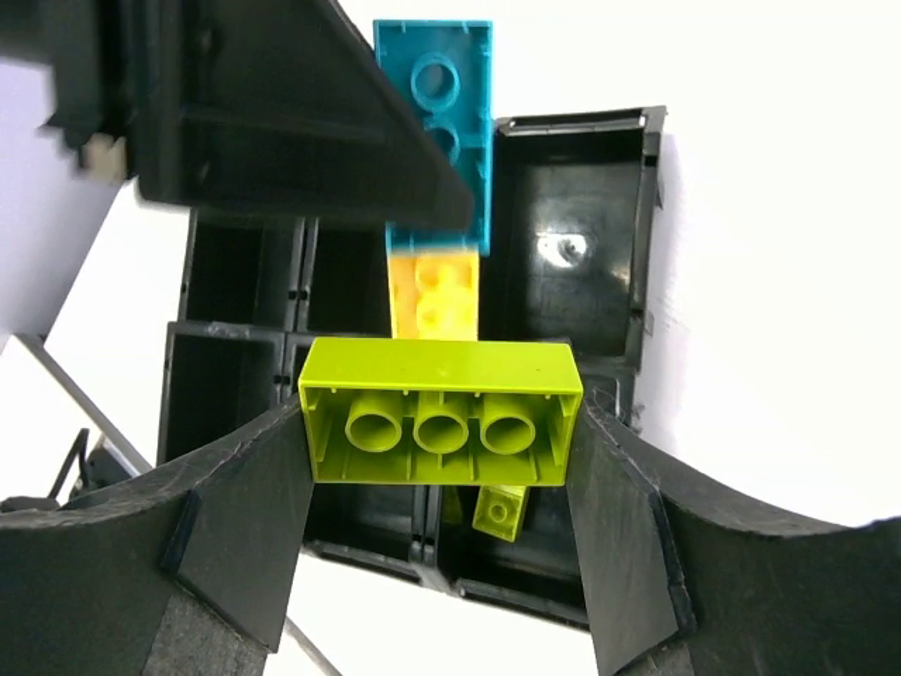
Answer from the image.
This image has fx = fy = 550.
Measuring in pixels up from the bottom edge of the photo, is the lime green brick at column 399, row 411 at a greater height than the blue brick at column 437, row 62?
no
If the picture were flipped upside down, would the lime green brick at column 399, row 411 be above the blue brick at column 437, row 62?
yes
